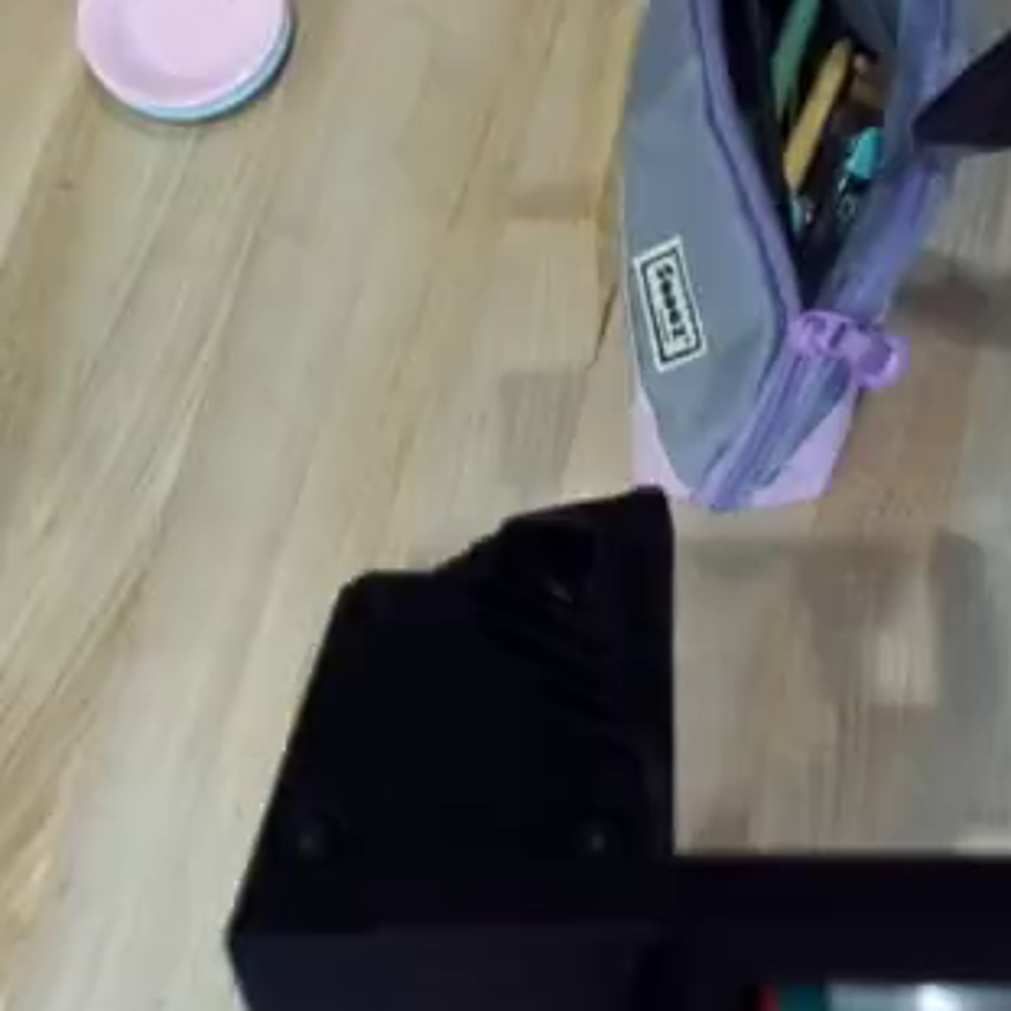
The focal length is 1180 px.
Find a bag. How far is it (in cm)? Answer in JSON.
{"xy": [765, 346], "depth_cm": 34.8}
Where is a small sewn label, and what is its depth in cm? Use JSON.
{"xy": [658, 264], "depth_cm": 38.2}
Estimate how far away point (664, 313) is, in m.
0.380
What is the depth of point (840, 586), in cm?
41.7
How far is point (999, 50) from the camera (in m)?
0.311
